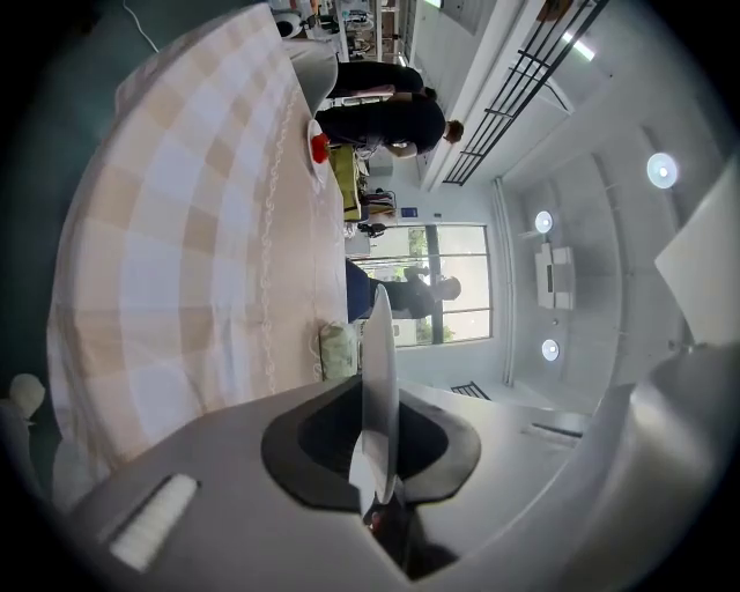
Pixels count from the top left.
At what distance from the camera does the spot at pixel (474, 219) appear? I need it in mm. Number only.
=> 4368
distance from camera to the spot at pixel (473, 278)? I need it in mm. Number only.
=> 4668
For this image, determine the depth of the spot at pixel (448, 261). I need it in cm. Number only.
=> 469.8
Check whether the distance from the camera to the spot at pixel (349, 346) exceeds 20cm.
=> Yes
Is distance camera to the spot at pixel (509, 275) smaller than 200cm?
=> No
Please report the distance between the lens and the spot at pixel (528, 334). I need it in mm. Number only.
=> 3851
